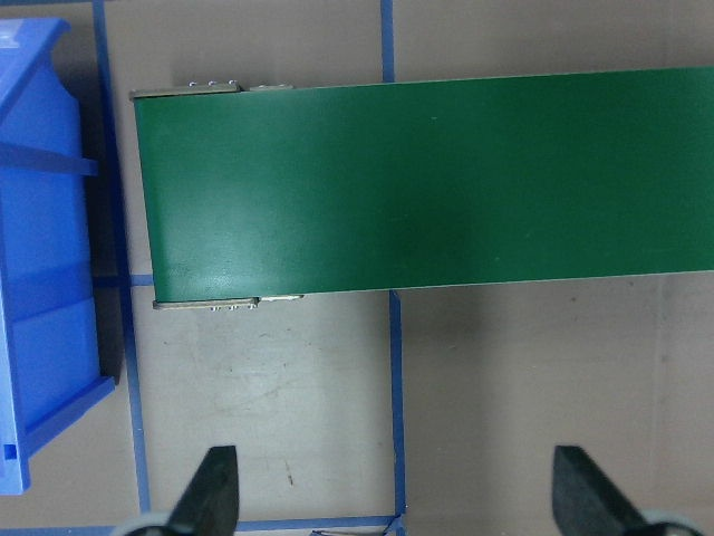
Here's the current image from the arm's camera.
Prompt: Depth check: is point [590, 485] in front of point [138, 520] from the camera's point of view? Answer in JSON.
Response: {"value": true}

Prompt: Camera distance of point [112, 30]? Report lengths in mm. Answer in JSON.
Response: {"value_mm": 435}

Prompt: Which sits further from the lens, point [648, 323] or point [595, 467]? Answer in JSON.
Response: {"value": "point [648, 323]"}

Prompt: 1000 mm — is point [96, 400] closer than that to the camera? Answer in JSON.
Response: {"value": true}

Prompt: Give me the direct distance from point [138, 520] to point [648, 323]. Report lengths in mm. Answer in JSON.
Response: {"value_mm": 508}

Prompt: Tell me how far into the scene point [282, 319] sits, measured from the camera. Report lengths in mm. Answer in JSON.
Response: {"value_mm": 465}

Prompt: Estimate the distance that separates point [282, 319] and point [595, 467]. Report lengths in mm. Answer in JSON.
Response: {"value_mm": 358}

